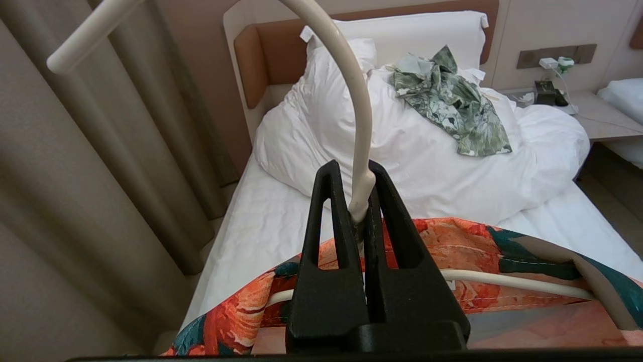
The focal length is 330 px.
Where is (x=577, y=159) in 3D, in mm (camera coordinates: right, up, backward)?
(828, 89, -1057)

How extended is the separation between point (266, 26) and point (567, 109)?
60.13 inches

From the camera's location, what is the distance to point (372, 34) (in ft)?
4.224

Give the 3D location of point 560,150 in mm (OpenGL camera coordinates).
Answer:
(758, 116, -1040)

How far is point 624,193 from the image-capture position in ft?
5.619

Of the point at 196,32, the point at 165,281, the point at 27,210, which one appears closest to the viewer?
the point at 27,210

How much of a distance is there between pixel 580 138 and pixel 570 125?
64 mm

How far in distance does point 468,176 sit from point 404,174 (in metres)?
0.176

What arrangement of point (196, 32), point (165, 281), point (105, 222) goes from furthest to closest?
point (196, 32) → point (165, 281) → point (105, 222)

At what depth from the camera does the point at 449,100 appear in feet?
2.986

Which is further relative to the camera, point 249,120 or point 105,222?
point 249,120

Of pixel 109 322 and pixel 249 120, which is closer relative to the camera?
pixel 109 322

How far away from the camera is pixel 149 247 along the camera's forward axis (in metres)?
1.239

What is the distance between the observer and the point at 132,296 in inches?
46.58

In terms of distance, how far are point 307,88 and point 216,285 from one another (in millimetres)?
680

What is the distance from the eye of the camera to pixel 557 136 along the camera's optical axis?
1093mm

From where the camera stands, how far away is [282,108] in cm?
124.1

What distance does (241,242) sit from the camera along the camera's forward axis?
1.018 meters

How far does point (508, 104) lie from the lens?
1156mm

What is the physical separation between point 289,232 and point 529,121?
3.071ft

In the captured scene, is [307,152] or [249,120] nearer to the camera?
[307,152]

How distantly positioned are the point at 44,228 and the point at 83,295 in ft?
0.869

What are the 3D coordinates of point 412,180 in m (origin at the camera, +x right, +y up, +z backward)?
(0.253, 0.017, -0.933)
